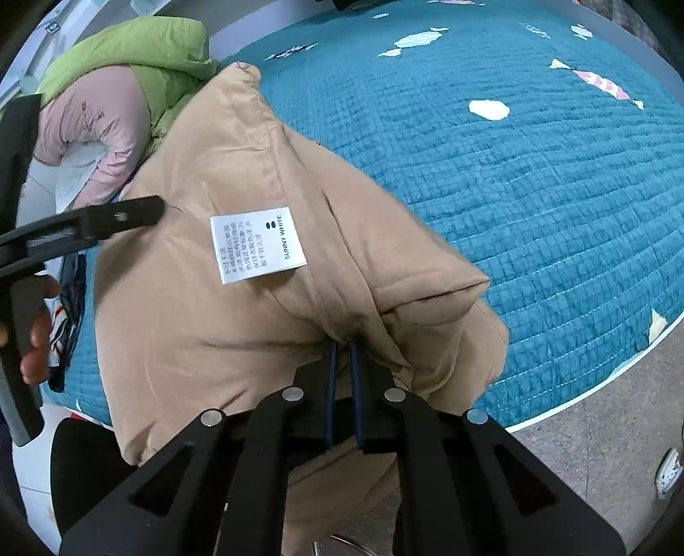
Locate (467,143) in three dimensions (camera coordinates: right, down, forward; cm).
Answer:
(10.5, -11.4, 18.2)

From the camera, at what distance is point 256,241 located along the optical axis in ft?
0.344

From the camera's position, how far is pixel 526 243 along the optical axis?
0.138 meters

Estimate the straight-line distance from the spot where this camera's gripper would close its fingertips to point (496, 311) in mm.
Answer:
90

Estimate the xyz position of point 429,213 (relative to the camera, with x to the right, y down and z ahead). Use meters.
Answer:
(0.060, -0.045, 0.170)

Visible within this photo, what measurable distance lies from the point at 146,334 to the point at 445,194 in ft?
0.726

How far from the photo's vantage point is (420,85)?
0.234 metres

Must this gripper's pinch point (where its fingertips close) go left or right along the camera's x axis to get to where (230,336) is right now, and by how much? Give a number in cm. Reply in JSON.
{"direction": "left", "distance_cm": 5.7}

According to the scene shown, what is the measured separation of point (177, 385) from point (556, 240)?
25.2cm

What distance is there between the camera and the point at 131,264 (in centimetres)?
14.3

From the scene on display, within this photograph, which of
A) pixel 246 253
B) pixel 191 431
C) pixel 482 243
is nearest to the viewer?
pixel 191 431

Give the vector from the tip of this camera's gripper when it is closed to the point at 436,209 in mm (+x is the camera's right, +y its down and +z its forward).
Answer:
(64, -84, 40)

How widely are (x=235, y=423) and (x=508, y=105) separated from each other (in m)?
0.319

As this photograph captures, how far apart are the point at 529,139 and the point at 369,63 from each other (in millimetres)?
270

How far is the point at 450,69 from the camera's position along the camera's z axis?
0.233 m

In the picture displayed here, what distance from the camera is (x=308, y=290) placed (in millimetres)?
111

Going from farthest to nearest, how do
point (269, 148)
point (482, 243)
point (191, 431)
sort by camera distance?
point (482, 243), point (269, 148), point (191, 431)

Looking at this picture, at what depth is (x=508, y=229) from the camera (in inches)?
5.76

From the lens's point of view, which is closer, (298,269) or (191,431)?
(191,431)

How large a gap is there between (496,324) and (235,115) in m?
0.196

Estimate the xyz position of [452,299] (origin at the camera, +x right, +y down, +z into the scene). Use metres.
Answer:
(0.044, 0.008, 0.097)

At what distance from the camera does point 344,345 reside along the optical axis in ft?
0.365

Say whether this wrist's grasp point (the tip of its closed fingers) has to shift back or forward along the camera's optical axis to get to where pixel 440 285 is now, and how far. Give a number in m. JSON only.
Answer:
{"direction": "back", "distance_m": 0.032}

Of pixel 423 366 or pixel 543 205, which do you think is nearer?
pixel 423 366

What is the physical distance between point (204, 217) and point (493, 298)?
175 mm

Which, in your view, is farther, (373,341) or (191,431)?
(373,341)

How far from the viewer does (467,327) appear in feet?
0.378
